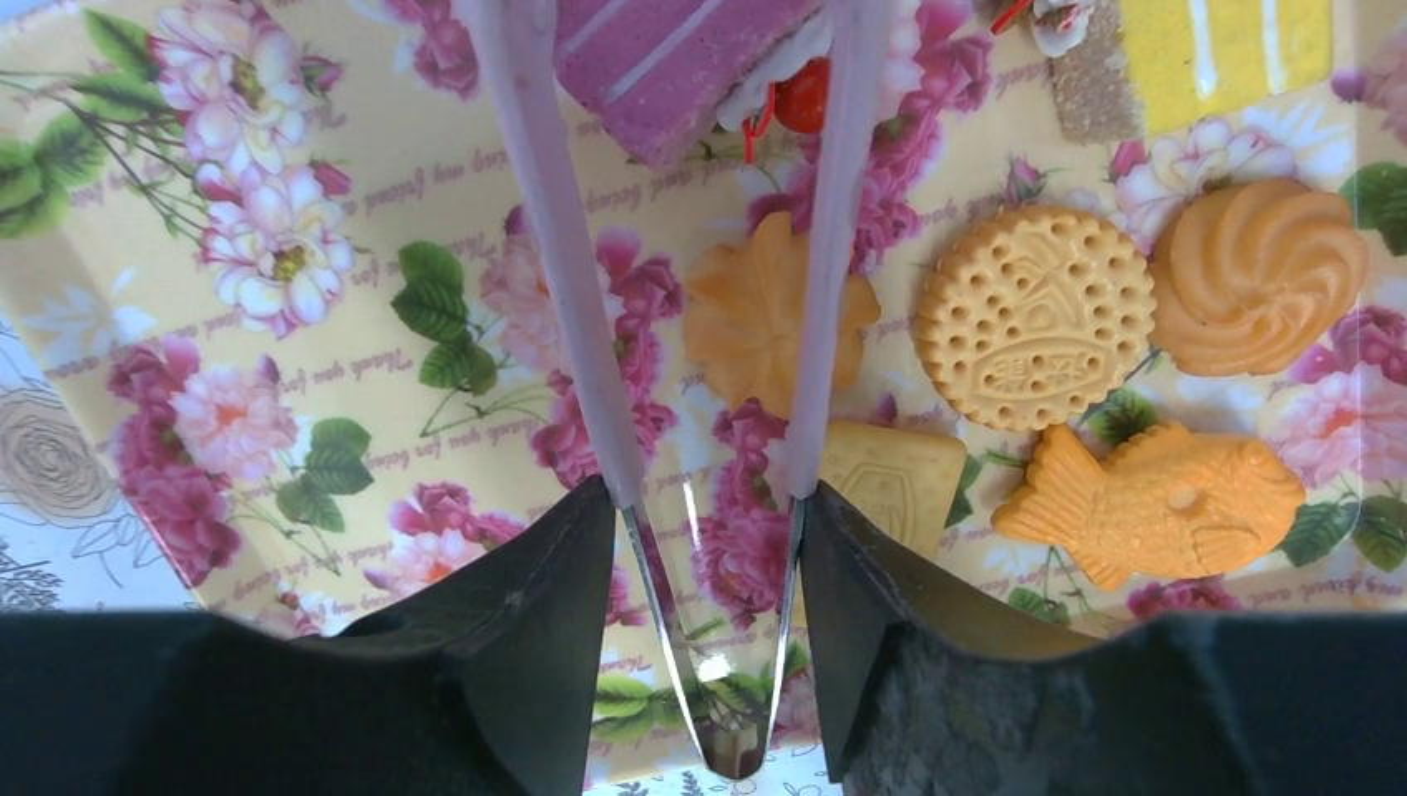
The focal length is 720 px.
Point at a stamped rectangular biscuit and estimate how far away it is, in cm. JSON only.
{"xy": [891, 468], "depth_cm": 16.2}
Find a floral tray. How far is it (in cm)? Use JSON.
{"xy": [319, 402], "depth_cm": 17.4}
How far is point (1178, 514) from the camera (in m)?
0.16
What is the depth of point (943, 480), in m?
0.16
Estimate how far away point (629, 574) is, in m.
0.19
